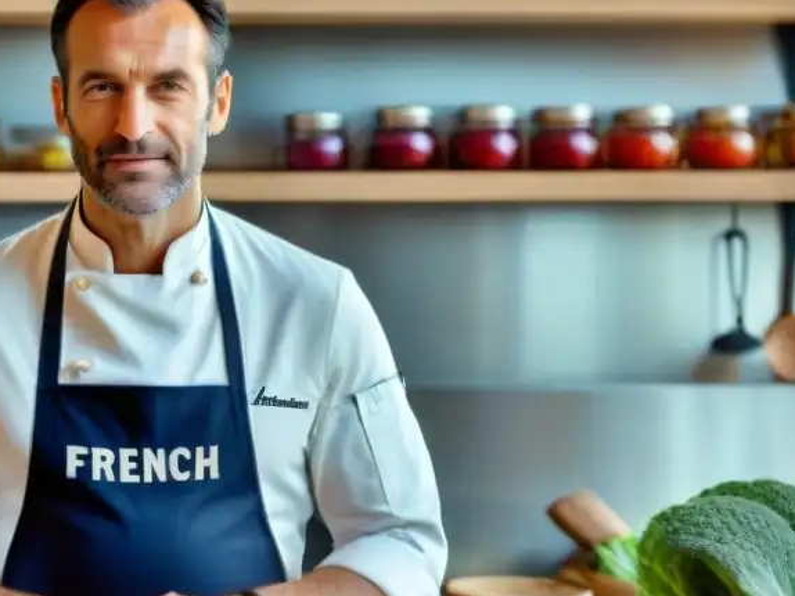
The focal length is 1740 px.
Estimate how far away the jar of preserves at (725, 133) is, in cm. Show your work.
Endpoints: (682, 144), (758, 144)
Real size ~ 14.9 cm
Apparent size = 758 - 682 = 76 px
Depth = focal length * real size / apparent size = 1740 * 14.9 / 76 = 341.1 cm
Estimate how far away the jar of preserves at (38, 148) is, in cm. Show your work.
Endpoints: (3, 148), (70, 148)
Real size ~ 13.1 cm
Apparent size = 70 - 3 = 67 px
Depth = focal length * real size / apparent size = 1740 * 13.1 / 67 = 340.2 cm
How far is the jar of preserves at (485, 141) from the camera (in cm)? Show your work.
Endpoints: (449, 143), (521, 143)
Real size ~ 14.1 cm
Apparent size = 521 - 449 = 72 px
Depth = focal length * real size / apparent size = 1740 * 14.1 / 72 = 340.8 cm
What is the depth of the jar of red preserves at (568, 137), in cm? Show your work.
Endpoints: (528, 142), (600, 142)
Real size ~ 14.1 cm
Apparent size = 600 - 528 = 72 px
Depth = focal length * real size / apparent size = 1740 * 14.1 / 72 = 340.8 cm
